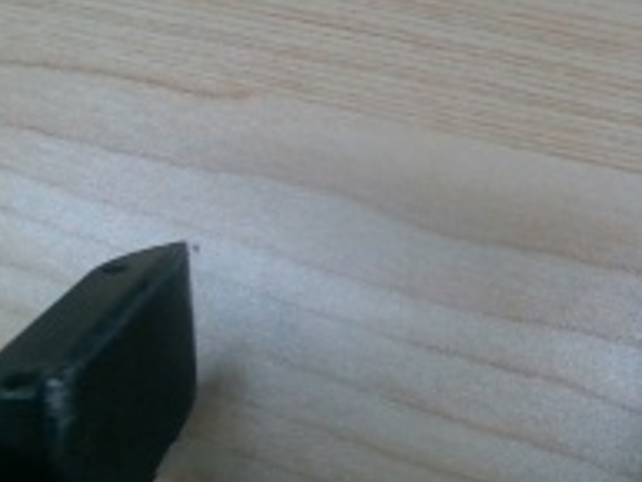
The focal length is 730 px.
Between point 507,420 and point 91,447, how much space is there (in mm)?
56

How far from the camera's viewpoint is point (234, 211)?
120 millimetres

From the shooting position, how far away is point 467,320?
106 millimetres

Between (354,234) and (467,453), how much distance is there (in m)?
0.038

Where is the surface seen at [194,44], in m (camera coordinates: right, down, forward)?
(-0.023, -0.037, 0.139)

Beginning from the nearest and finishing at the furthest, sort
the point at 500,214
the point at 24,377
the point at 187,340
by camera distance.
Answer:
the point at 24,377 → the point at 187,340 → the point at 500,214

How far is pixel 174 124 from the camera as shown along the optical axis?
0.130m

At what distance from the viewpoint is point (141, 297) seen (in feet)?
0.264

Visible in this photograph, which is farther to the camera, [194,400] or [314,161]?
[314,161]

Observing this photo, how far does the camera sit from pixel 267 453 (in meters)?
0.099

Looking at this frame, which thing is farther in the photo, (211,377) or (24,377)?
(211,377)

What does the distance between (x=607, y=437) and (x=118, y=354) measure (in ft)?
0.214

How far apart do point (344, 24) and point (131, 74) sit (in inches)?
1.58

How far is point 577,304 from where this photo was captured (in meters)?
0.106

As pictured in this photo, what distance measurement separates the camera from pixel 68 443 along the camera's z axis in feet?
0.208

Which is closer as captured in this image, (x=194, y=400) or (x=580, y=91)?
(x=194, y=400)

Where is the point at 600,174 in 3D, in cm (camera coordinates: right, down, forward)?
(4.7, -1.1, 11.6)

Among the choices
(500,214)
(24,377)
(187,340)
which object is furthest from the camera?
(500,214)

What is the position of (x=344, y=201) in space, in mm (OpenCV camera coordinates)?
(4, -6, 119)

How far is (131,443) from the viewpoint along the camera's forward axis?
75mm

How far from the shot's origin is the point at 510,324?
105 millimetres
